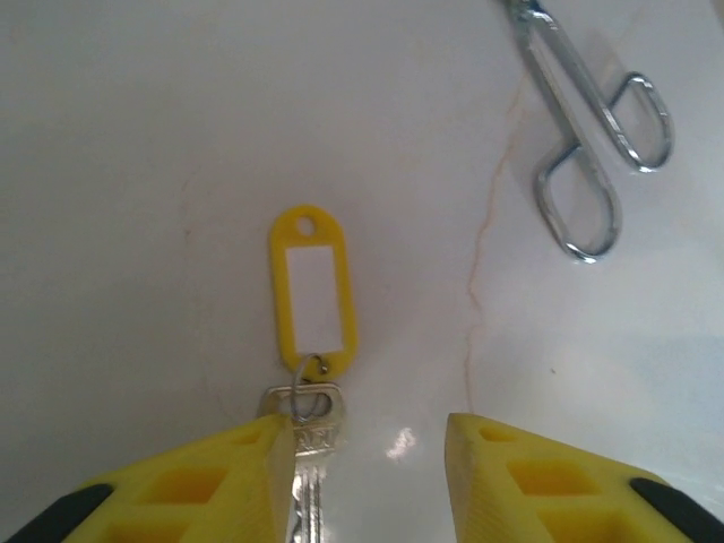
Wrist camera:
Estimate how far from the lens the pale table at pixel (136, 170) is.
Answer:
Approx. 107 mm
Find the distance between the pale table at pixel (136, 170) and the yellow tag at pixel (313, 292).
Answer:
Approx. 54 mm
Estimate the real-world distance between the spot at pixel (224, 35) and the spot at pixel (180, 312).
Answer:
Approx. 76 mm
